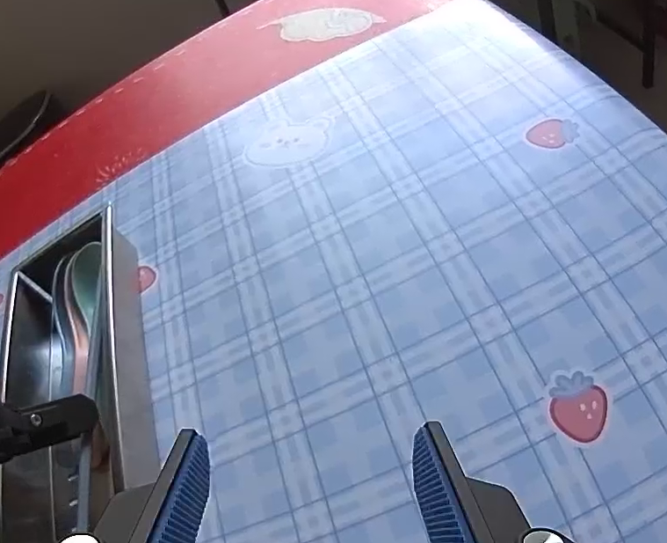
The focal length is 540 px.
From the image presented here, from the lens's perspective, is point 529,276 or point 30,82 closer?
point 529,276

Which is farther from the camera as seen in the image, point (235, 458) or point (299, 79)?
point (299, 79)

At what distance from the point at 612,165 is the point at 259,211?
0.208 m

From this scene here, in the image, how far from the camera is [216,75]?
1.555 feet

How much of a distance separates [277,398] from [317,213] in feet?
0.372

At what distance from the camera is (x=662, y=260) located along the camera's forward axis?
0.216m

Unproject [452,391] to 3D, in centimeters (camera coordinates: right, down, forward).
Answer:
(5.0, 5.0, 22.1)

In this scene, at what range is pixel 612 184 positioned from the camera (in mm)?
249

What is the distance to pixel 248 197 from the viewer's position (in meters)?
0.346

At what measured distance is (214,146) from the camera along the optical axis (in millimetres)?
399

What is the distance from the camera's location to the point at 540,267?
0.784 feet

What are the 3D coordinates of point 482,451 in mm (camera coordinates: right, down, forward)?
(59, 70, 201)

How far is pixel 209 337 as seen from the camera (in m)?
0.288

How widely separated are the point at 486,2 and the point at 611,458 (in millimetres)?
354

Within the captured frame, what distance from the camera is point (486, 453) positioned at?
0.656 ft

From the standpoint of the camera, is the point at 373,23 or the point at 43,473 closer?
the point at 43,473

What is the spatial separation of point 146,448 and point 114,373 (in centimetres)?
4.0

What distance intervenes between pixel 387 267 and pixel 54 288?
21.5 centimetres

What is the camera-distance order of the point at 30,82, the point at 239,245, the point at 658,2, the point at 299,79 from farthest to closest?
the point at 658,2
the point at 30,82
the point at 299,79
the point at 239,245

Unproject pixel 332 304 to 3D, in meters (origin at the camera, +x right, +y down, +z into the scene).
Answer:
(0.000, 0.017, 0.270)

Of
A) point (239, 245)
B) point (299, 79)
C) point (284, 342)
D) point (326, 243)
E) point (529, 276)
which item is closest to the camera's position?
point (529, 276)

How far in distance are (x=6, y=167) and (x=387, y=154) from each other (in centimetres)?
50.5

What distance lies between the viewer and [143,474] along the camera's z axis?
8.94 inches
